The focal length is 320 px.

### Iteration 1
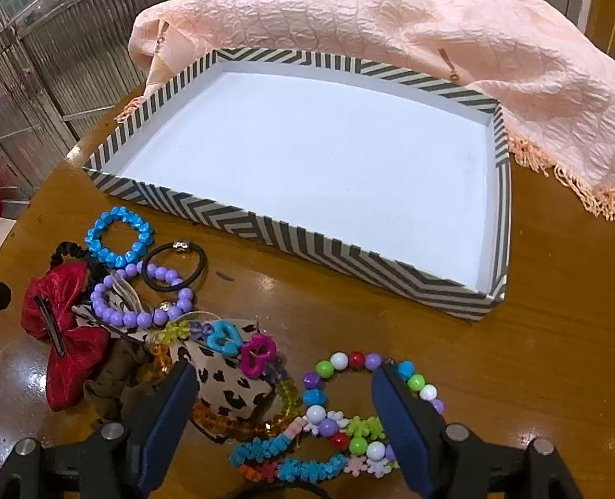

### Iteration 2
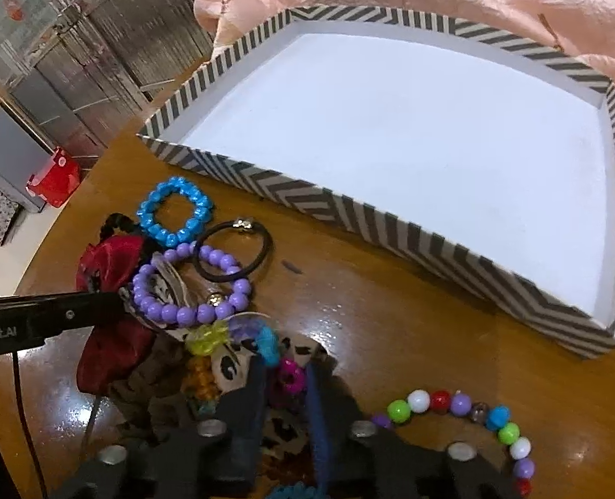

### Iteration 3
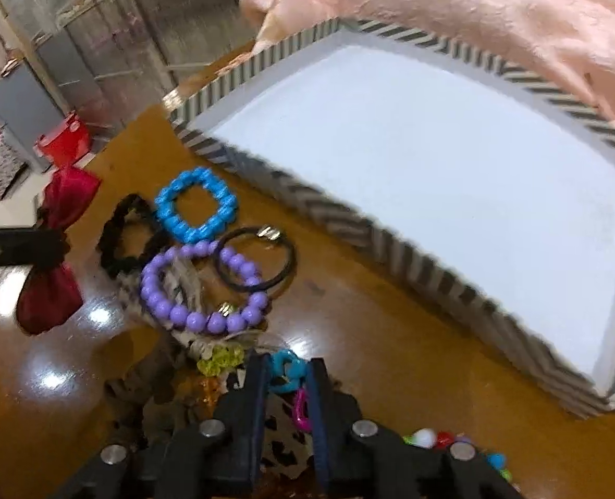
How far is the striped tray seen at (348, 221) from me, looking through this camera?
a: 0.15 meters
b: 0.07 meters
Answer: a
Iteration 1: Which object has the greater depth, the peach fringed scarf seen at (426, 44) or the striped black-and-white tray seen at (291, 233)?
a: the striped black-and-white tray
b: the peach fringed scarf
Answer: b
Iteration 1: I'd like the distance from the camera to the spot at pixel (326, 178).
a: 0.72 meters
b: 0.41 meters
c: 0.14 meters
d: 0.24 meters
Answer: d
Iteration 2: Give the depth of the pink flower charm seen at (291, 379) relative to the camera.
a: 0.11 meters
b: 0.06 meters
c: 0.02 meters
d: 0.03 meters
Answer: a
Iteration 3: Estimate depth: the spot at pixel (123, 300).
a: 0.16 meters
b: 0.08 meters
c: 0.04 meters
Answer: a
